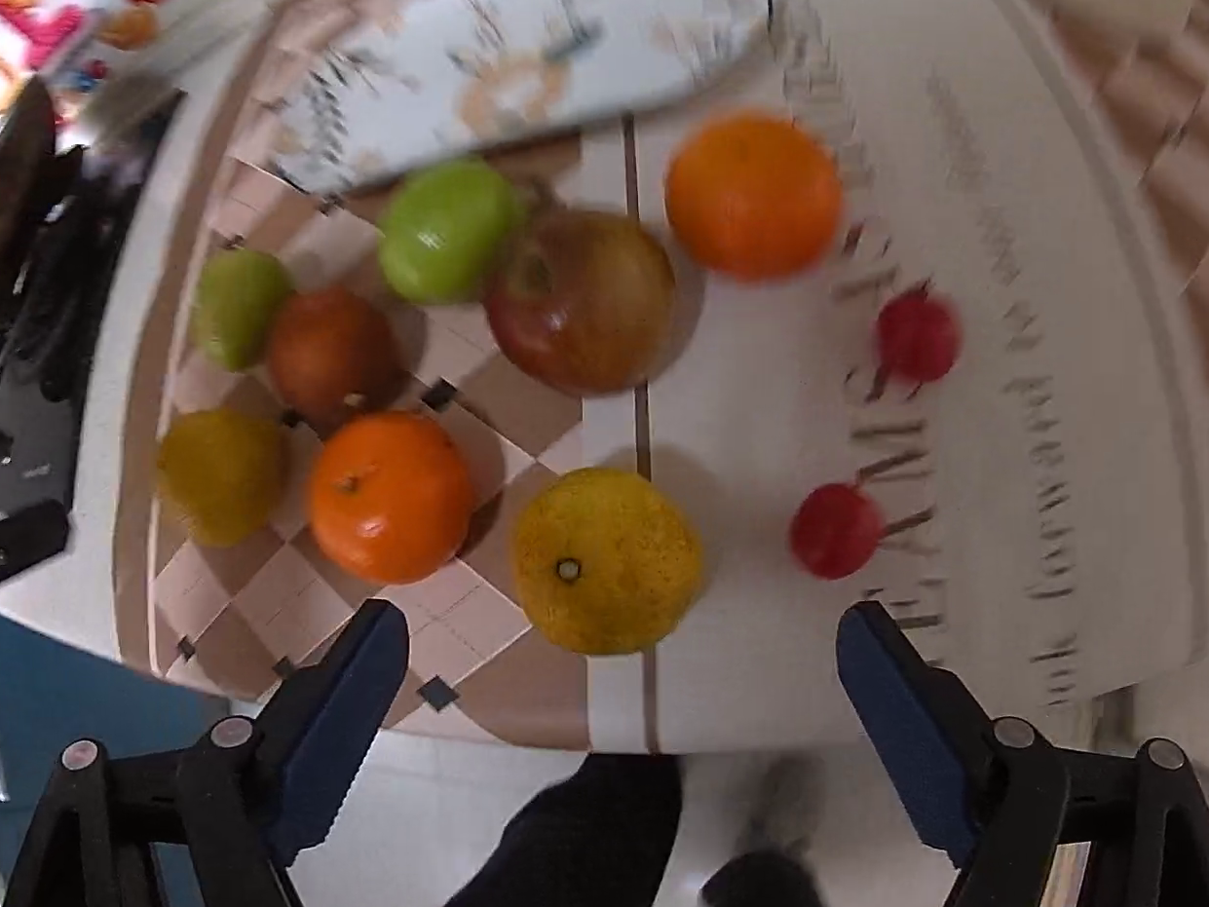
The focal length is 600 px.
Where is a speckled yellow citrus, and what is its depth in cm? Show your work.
Position in the image: (608, 558)
Endpoints: (540, 493), (667, 635)
Apparent span = √((667 - 540)² + (635 - 493)²) = 191 px
Real span ≈ 5.4 cm
Depth = focal length × real span / apparent span = 600 × 5.4 / 191 = 17.0 cm
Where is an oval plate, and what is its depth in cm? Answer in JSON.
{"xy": [518, 65], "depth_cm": 26.2}
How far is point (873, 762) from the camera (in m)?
0.808
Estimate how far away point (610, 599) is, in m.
0.156
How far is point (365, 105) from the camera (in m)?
0.284
